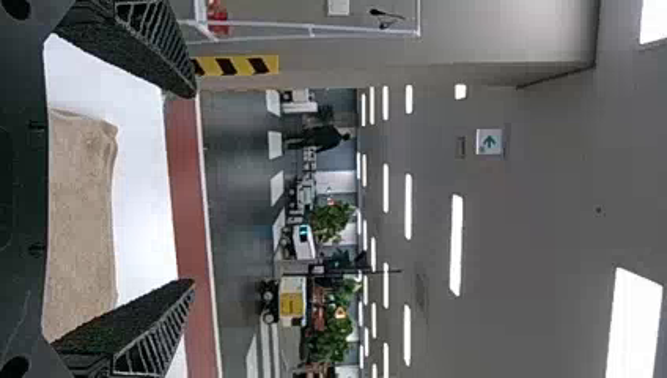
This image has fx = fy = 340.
Prompt: Any towel in view?
Response: yep

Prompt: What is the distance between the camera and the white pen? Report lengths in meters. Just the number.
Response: no white pen visible

Prompt: How much more depth does the point at [390, 104] have than the point at [274, 14]? Report lengths in meters. Just the number.
Response: 6.14

